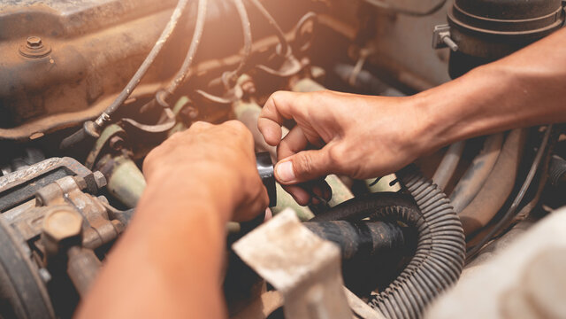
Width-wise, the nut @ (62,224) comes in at 0.027 metres.
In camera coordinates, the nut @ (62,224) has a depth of 0.429 metres.
